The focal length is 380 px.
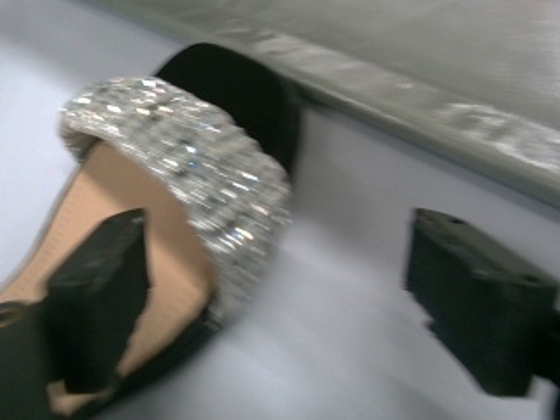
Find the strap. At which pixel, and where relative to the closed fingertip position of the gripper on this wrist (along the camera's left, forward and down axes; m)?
(181, 147), offset (0.027, -0.004, -0.025)

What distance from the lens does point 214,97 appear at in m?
0.15

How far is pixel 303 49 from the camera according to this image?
0.18 metres

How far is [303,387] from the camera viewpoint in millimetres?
113

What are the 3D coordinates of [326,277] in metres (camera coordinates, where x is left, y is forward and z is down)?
(-0.015, 0.128, 0.022)

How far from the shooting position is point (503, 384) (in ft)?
0.24

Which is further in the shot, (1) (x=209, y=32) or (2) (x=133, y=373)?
(1) (x=209, y=32)

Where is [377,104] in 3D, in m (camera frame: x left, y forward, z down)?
(-0.038, 0.155, -0.042)

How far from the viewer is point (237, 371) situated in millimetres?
117

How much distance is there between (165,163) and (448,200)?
95mm

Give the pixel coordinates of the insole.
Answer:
[111,184]

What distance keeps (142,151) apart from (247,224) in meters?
0.04

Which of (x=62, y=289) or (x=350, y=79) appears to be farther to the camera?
(x=350, y=79)

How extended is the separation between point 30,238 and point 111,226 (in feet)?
0.31

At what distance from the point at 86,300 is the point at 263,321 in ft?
0.24

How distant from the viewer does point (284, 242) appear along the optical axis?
135 millimetres

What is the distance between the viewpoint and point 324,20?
185 mm

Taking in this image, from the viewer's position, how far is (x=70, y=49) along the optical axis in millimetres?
206

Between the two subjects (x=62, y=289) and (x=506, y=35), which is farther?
(x=506, y=35)
